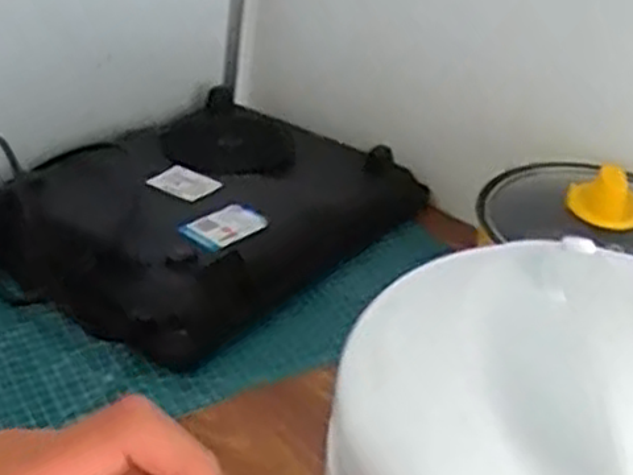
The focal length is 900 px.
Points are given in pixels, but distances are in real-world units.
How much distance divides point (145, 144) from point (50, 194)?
0.340 feet

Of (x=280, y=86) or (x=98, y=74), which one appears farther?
(x=280, y=86)

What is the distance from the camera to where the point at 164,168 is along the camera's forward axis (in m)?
0.814

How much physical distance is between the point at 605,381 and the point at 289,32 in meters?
0.764

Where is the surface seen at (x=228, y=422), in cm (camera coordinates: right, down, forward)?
(-6.0, 12.7, 61.8)

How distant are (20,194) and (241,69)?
0.308 m

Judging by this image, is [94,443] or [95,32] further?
[95,32]

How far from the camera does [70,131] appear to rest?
1.023m

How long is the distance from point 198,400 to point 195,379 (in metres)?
0.016

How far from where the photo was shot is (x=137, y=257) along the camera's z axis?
67.2 centimetres

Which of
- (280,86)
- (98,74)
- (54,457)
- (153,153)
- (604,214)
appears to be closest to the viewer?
(54,457)

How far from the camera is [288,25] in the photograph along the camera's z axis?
39.63 inches

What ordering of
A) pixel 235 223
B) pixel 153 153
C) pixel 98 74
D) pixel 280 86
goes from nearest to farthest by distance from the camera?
1. pixel 235 223
2. pixel 153 153
3. pixel 98 74
4. pixel 280 86

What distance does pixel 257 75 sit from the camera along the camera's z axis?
3.306ft

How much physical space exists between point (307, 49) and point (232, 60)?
124 mm

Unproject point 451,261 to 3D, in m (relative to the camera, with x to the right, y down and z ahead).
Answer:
(0.062, 0.011, 0.414)

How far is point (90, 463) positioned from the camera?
254 millimetres

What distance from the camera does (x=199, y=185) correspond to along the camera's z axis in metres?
0.791

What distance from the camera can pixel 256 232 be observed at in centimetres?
72.4

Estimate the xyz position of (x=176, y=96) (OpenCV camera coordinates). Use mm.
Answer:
(-172, -172, 1102)

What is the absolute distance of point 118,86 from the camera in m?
0.996

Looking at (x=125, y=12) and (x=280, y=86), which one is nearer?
(x=125, y=12)

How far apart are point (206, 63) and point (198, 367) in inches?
20.40
